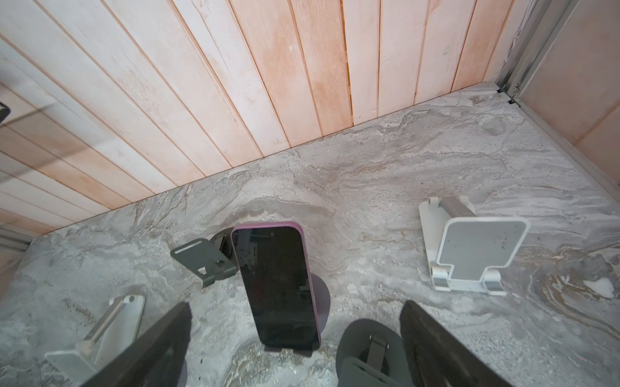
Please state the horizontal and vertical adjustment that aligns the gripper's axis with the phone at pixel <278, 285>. 0.014 m left, 0.088 m down.
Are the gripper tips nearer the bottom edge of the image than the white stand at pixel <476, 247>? Yes.
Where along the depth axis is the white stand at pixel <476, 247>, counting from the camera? 0.218 m.
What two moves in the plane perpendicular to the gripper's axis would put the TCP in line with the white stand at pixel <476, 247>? 0.186 m right, 0.059 m down.
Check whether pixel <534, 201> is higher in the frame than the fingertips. Yes.
